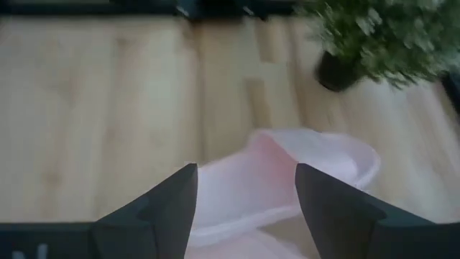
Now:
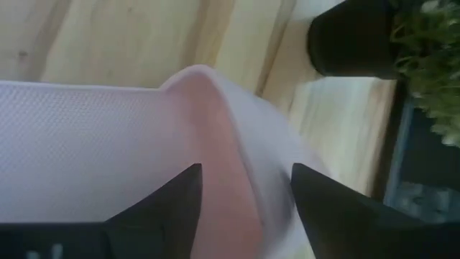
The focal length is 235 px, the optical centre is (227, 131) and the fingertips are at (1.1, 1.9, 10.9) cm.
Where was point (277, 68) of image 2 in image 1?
[307, 104]
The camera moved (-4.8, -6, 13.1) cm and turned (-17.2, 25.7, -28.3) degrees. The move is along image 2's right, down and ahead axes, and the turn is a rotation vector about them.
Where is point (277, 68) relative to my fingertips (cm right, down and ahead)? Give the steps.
In image 1: (307, 104)
Lens distortion: small
With the camera's turn undone = (307, 104) rotated by (17.2, -25.7, 28.3) degrees = (224, 50)
Shift in x = 224 - 277 = -53 px
Pixels from centre = 224 - 227 = -3 px
Depth = (focal length × move right - pixels from centre × move ahead) / shift = (235 × (-4.8) - (-3) × 13.1) / (-53) = (-1128 - (-39.3)) / (-53) = -1088.7 / (-53) = 20.5 cm
Right of the camera = (x - centre x) × depth / focal length = (277 - 227) × 20.5 / 235 = 4.4 cm
Down from the camera = (y - centre y) × depth / focal length = (68 - 131) × 20.5 / 235 = -5.5 cm
From the fingertips = (right, down, depth) - fingertips = (4.4, -5.5, 20.5) - (1.1, 1.9, 10.9) = (3.3, -7.4, 9.6) cm
If I closed now, would that point be between the fingertips? no
